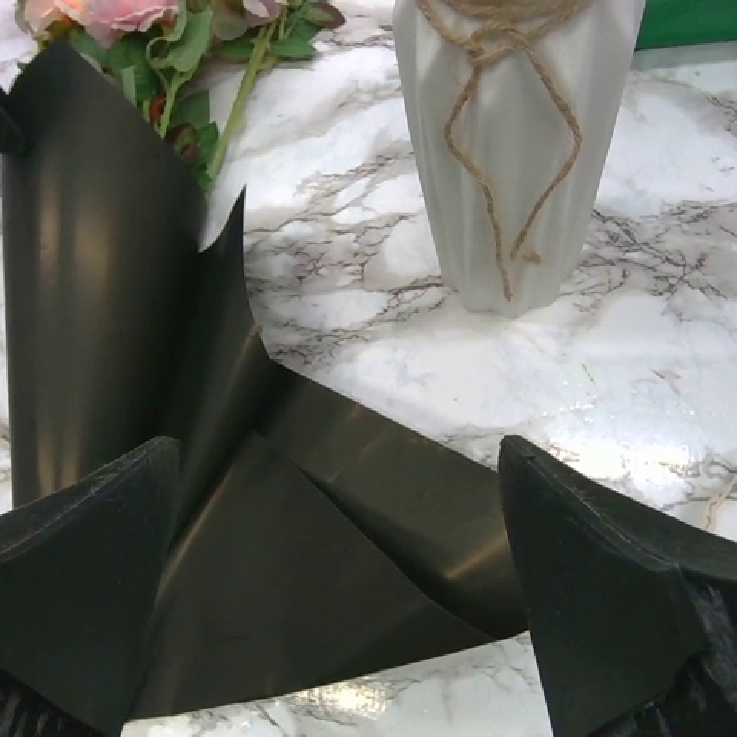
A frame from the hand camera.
If a portrait-mode effect kept the foreground crisp and blurred the background, which of the vase @ (535, 118) or the marble @ (688, 352) would end up blurrier? the marble
With the camera held level facing north, which way from centre lies the marble @ (688, 352), east or west? east
Turn this photo 90° to the right: does the vase @ (535, 118) end up above or below the marble @ (688, 352)? above
Which of the image's two halves, left or right, should you print if you want the vase @ (535, 118) in the print? right
Were the photo printed and hung upside down on a wall, which of the vase @ (535, 118) or the marble @ (688, 352) would be seen nearer the ceiling? the marble
Reading the photo row by row from the top, which of the marble @ (688, 352) or the vase @ (535, 118) would you reach first? the vase
